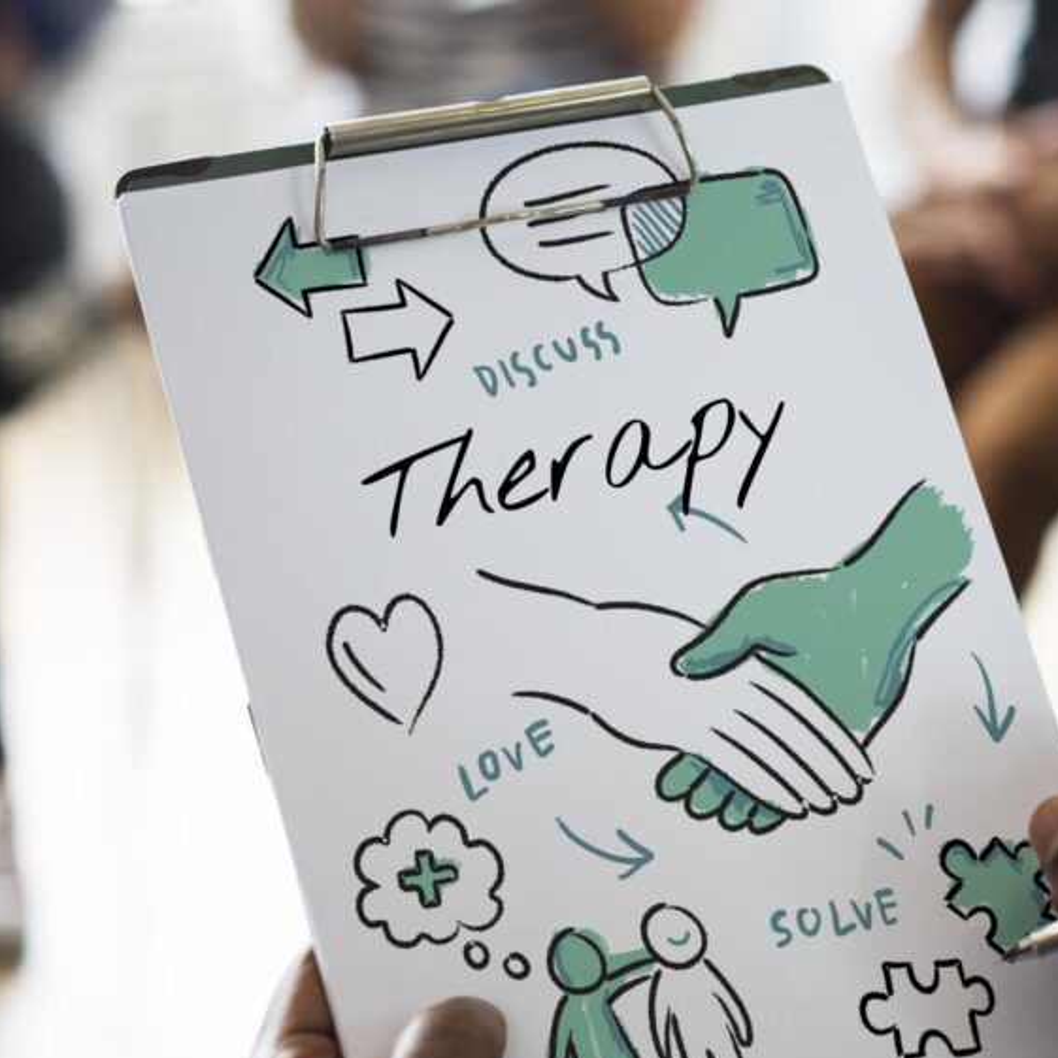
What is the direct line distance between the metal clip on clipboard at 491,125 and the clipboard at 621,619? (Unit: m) I get 0.146 meters.
